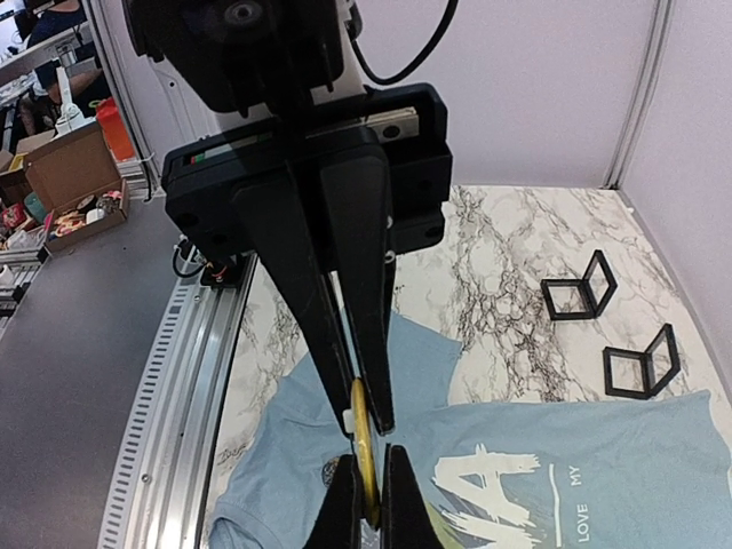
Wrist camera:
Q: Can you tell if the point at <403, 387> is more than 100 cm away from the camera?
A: no
